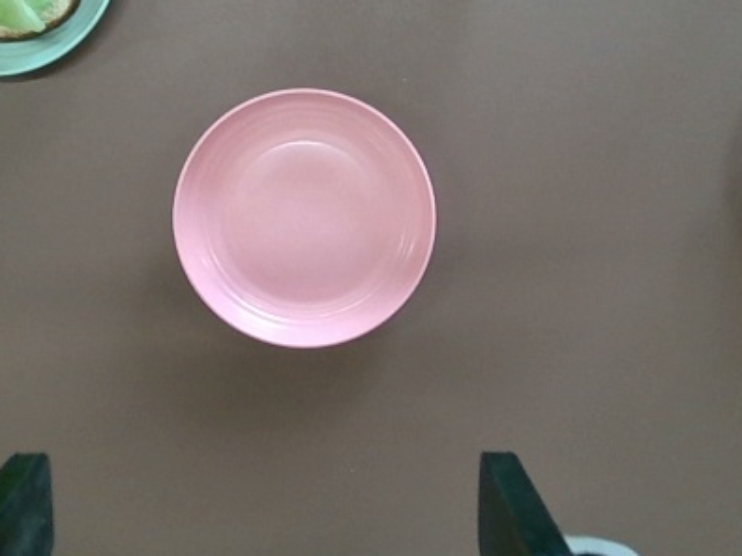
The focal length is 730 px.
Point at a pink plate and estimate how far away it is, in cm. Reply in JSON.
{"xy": [304, 206], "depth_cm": 56.9}
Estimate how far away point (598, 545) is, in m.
0.60
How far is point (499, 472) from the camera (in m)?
0.14
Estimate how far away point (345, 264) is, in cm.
57.3
